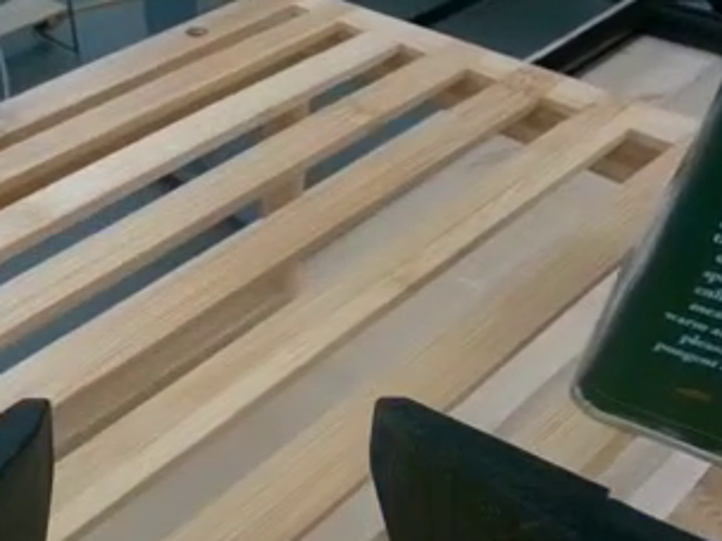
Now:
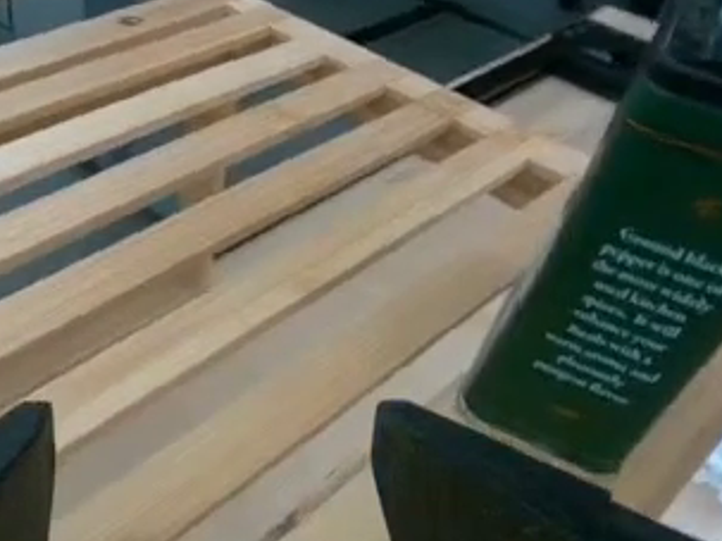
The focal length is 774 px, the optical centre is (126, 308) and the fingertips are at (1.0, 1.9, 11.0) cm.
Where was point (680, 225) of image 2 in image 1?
out of view
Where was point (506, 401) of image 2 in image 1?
[625, 387]
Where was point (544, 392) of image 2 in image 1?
[668, 375]
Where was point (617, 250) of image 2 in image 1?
out of view
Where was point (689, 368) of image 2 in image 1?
out of view
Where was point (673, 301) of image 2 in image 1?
out of view
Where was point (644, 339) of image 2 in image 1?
out of view
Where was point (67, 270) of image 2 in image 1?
[153, 288]
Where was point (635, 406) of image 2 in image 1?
out of view
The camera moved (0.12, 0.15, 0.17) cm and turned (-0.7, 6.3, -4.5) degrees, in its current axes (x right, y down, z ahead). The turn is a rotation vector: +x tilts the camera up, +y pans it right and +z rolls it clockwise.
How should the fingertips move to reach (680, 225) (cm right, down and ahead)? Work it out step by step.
In image 1: out of view, so can't triangulate
Estimated depth ≈ 11.5 cm
Right of the camera = (x - centre x) * depth / focal length = (680 - 126) * 11.5 / 774 = 8.2 cm
Down from the camera = (y - centre y) * depth / focal length = (225 - 308) * 11.5 / 774 = -1.2 cm
From the fingertips = (right, down, depth) - fingertips = (8.2, -1.2, 11.5) - (1.0, 1.9, 11.0) = (7.2, -3.1, 0.5) cm
Is that point where the fingertips would close? no
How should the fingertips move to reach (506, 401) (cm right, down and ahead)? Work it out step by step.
In image 1: (625, 387)
Lens distortion: small
With the camera's turn undone = (625, 387) rotated by (0.7, -6.3, 4.5) degrees = (505, 406)
Shift in y = 406 - 401 = 5 px, too small to triangulate
Estimated depth ≈ 15.2 cm
Right of the camera = (x - centre x) * depth / focal length = (506 - 126) * 15.2 / 774 = 7.5 cm
Down from the camera = (y - centre y) * depth / focal length = (401 - 308) * 15.2 / 774 = 1.8 cm
From the fingertips = (right, down, depth) - fingertips = (7.5, 1.8, 15.2) - (1.0, 1.9, 11.0) = (6.5, -0.1, 4.2) cm
Is that point where the fingertips would close? no
